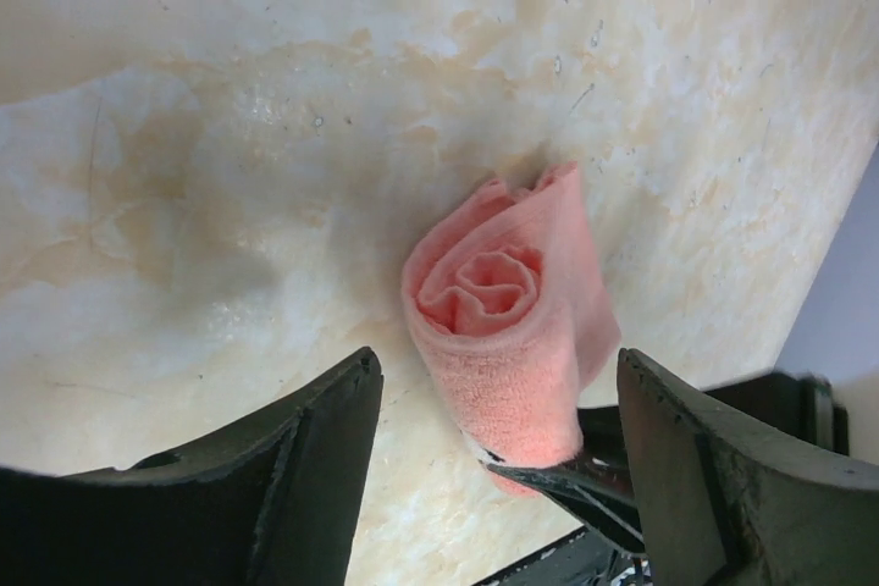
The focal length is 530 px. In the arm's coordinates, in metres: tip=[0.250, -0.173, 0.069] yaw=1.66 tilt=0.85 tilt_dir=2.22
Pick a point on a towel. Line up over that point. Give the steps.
Towel: at (513, 326)
Going straight down, the gripper lands at: (420, 315)
Error right in the picture ≈ 0.019 m
Error up in the picture ≈ -0.002 m
Picture right, in the arm's axes = (cos(yaw), sin(yaw)) = (cos(1.66), sin(1.66)) = (-0.089, 0.996)
Picture up, in the arm's axes = (-sin(yaw), cos(yaw)) = (-0.996, -0.089)
Move = error right · picture right + error up · picture up = 0.019 · (-0.089, 0.996) + (-0.002) · (-0.996, -0.089) = (0.000, 0.019) m
Goal = tip + move = (0.250, -0.173) + (0.000, 0.019) = (0.250, -0.154) m
Length of the move = √(0.000² + 0.019²) = 0.019 m
Lined up already (within 0.02 m)? 0.019 < 0.02, so yes
